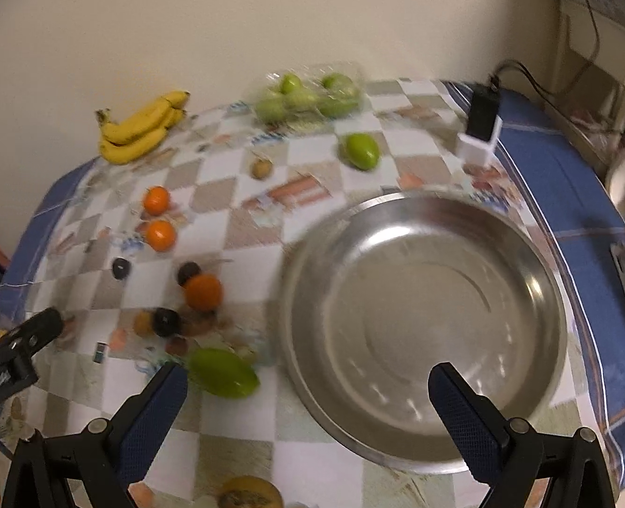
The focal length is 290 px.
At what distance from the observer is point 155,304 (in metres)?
0.276

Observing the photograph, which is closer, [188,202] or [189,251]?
[189,251]

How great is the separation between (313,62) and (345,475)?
607mm

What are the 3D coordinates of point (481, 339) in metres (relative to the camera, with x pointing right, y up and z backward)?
(0.142, -0.067, -0.201)

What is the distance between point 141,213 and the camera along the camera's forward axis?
0.371 metres

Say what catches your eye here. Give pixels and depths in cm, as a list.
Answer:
- oval green mango (223, 373): 19.4 cm
- big shiny steel bowl (424, 317): 22.2 cm

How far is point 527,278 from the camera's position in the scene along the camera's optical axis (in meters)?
0.210

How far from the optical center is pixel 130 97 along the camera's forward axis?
477mm

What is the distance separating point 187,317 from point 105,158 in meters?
0.467

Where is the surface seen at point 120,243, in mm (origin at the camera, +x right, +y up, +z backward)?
(-275, 22, -347)

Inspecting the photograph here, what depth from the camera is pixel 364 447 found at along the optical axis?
0.146 metres

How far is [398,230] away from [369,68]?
1.288 feet

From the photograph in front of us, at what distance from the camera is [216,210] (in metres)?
0.337

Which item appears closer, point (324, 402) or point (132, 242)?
point (324, 402)

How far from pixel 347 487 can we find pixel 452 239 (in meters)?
0.235

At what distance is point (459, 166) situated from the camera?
317 millimetres

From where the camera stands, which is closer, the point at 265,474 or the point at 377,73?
the point at 265,474

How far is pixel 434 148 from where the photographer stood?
0.342m
